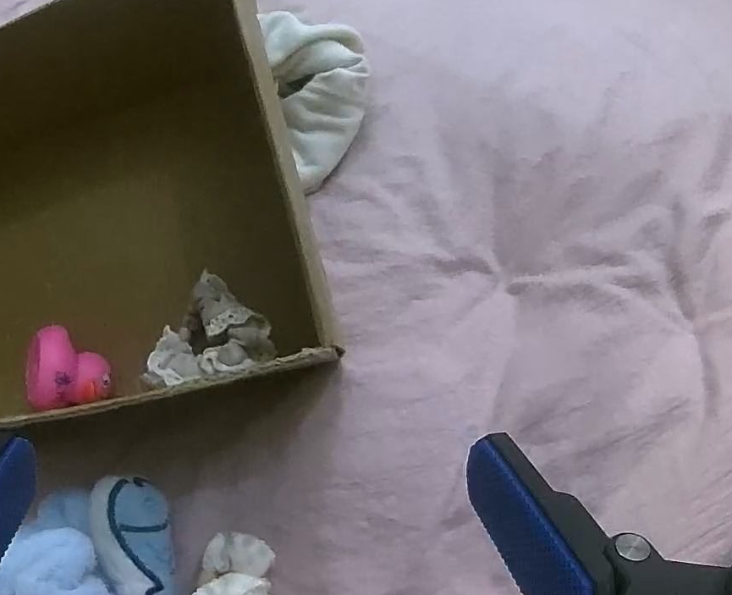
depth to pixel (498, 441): 10.7 centimetres
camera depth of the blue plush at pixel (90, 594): 14.0 centimetres
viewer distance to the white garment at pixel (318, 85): 29.5 centimetres
